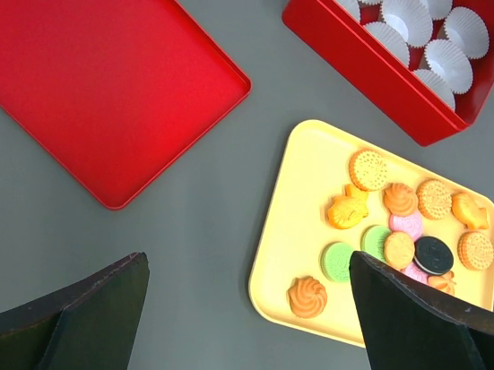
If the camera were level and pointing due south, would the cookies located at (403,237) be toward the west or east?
west
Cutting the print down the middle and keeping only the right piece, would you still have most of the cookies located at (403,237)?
yes
